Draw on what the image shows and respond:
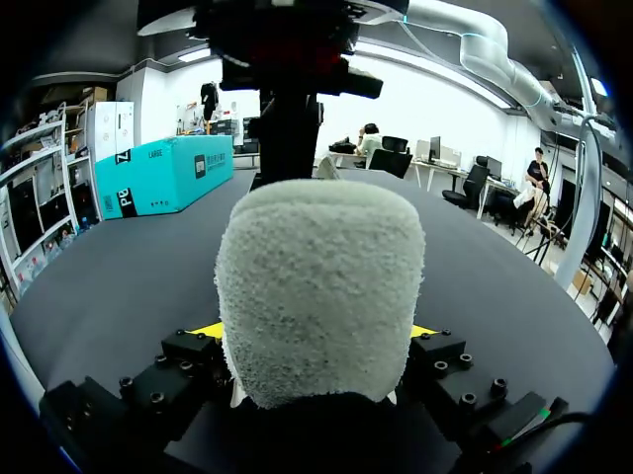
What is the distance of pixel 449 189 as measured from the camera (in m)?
3.029

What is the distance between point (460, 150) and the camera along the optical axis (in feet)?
9.696

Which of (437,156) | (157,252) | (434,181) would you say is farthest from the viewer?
(434,181)

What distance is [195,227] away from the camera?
300mm

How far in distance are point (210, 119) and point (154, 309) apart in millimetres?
2706

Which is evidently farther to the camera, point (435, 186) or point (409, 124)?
point (435, 186)

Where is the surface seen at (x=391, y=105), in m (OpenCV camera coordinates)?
(1.206, -2.169, 2.627)

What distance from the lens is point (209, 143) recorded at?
463 mm

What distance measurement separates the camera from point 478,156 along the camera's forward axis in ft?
7.461

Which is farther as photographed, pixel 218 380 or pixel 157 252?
pixel 157 252

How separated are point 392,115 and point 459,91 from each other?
67.59 inches

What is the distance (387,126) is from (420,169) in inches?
34.23

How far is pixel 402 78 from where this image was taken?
240.1 cm

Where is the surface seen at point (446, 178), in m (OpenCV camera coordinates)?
(2.263, -1.100, 2.959)

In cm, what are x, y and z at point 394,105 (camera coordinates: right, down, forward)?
(125.8, -217.6, 262.2)

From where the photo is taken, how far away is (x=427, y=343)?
6.6 cm

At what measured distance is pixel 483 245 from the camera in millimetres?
286

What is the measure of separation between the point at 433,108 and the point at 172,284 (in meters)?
4.040

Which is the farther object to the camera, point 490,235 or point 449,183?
point 449,183

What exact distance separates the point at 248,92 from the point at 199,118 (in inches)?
35.70

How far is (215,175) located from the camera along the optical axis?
53.4 cm

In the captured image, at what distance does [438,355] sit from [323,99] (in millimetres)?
3305

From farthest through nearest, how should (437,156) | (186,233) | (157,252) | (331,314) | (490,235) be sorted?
(437,156)
(490,235)
(186,233)
(157,252)
(331,314)
